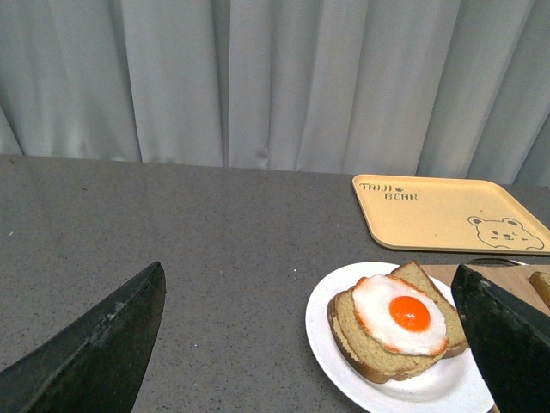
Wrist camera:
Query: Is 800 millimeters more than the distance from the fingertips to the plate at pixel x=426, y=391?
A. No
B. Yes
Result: B
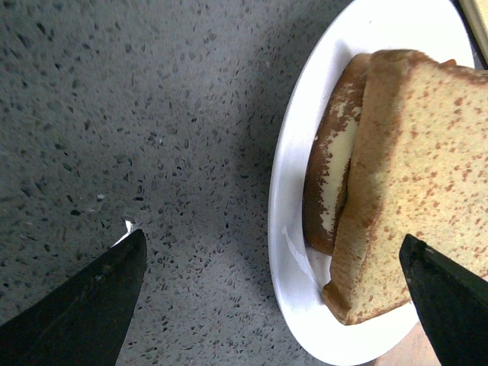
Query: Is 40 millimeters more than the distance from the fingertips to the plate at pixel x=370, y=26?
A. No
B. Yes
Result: A
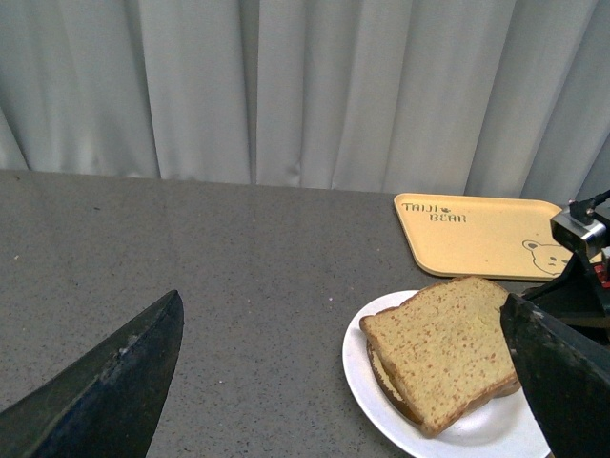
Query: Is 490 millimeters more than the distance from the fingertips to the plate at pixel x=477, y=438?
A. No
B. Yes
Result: B
